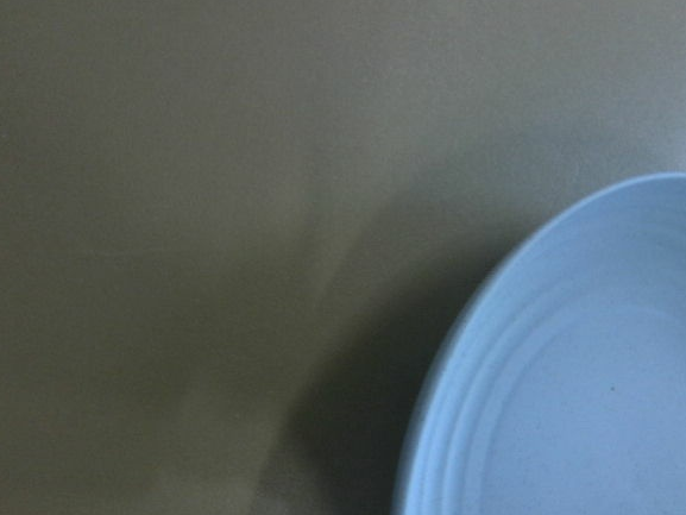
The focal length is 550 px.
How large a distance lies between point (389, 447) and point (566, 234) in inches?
3.66

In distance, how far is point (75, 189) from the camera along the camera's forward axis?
0.153m

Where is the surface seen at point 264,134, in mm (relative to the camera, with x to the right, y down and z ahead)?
(-24, -38, 170)

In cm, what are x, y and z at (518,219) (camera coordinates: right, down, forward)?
(6.5, -1.4, 20.3)

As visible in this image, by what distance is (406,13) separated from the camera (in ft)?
0.614

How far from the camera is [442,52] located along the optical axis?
192mm

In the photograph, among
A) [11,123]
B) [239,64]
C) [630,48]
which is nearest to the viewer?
[11,123]

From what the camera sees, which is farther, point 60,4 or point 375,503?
point 375,503

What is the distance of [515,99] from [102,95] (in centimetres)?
13.9

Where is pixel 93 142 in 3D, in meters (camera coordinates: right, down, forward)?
(-0.069, -0.032, 0.155)

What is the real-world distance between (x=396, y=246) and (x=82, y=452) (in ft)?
0.365

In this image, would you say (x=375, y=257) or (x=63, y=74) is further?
(x=375, y=257)

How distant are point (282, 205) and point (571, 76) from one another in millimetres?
126

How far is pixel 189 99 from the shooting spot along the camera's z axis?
0.536 feet

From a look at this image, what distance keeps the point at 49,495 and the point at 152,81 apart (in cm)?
11.8

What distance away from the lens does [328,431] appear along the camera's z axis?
0.581 feet

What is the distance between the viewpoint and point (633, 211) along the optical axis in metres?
0.191

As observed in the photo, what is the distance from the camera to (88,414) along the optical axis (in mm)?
153

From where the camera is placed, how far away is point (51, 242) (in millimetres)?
151

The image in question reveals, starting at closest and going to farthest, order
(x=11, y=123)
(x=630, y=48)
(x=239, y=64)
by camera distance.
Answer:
(x=11, y=123), (x=239, y=64), (x=630, y=48)

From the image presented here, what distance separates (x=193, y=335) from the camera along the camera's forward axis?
6.42 inches

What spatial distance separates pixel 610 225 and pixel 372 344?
3.66 inches

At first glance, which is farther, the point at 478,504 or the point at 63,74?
the point at 478,504
